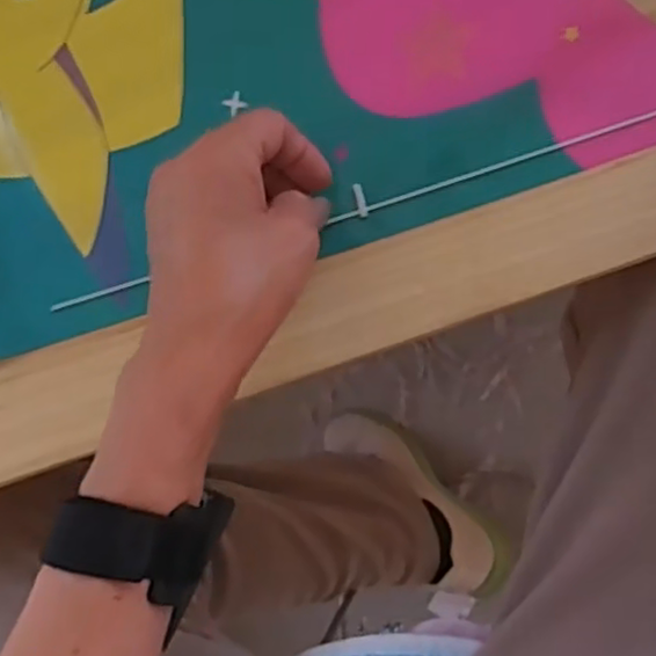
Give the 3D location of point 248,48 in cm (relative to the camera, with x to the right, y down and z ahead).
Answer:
(-4.2, -14.9, 40.3)

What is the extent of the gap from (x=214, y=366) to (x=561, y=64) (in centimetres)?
22.5

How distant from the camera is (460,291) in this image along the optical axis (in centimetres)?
38.0

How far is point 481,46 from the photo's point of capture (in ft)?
1.223

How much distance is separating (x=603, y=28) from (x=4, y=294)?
1.133 feet

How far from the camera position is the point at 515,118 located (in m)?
0.371

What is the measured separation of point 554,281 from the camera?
0.369m

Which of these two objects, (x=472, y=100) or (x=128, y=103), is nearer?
(x=472, y=100)

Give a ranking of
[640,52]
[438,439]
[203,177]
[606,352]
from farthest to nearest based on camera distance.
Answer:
[438,439], [606,352], [640,52], [203,177]

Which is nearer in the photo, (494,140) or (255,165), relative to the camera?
(255,165)

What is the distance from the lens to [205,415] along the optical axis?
29.1 cm

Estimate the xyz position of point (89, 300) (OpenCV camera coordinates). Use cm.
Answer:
(-12.9, -1.5, 42.5)

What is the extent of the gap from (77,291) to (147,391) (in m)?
0.159

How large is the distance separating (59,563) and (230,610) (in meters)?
0.364

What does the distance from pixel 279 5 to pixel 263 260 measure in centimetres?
17.1

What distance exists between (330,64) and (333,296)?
0.396 ft

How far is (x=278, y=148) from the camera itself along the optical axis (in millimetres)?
343

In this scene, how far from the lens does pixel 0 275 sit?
0.433 metres

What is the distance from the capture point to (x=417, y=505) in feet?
2.422

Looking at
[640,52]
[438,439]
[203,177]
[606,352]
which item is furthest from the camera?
[438,439]

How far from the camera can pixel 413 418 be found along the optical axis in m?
0.895

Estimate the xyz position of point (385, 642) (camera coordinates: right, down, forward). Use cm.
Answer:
(3.6, 19.3, 47.5)

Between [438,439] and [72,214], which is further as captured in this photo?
[438,439]
